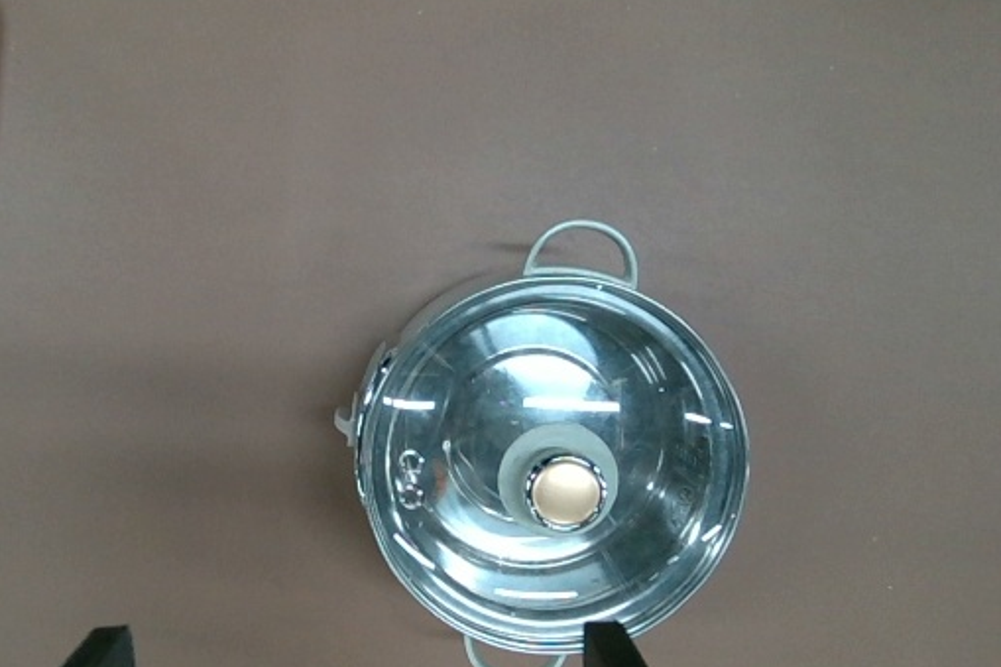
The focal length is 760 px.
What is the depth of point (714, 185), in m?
0.58
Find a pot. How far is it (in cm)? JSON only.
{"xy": [547, 433], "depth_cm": 44.2}
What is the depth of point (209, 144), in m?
0.59
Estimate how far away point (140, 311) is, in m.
0.61
